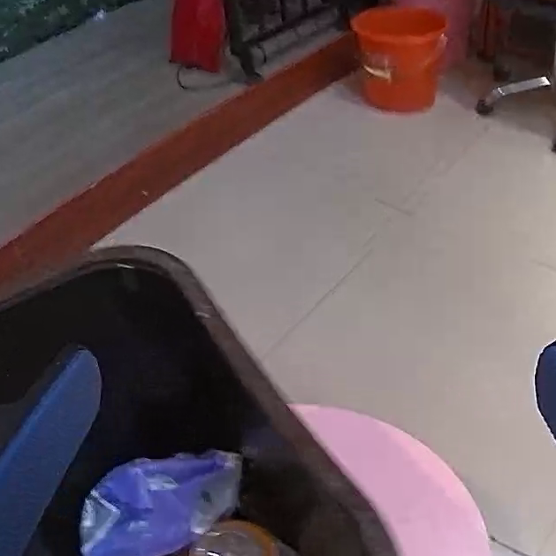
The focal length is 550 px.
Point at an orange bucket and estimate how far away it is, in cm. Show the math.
Pixel: (397, 60)
Edges: (358, 56), (445, 61)
Size in pixels = sqrt((445 - 358)^2 + (61 - 56)^2) = 87 px
Physical size: about 26.2 cm
Depth = focal length * physical size / size in pixels = 550 * 26.2 / 87 = 165.6 cm
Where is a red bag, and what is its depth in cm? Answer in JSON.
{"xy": [195, 19], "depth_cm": 163.0}
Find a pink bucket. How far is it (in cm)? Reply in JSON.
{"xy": [432, 3], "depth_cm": 167.3}
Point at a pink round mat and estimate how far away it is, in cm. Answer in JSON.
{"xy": [425, 527], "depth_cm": 39.8}
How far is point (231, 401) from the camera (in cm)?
28.1
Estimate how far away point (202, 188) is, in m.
1.413
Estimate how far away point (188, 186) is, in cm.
142.8
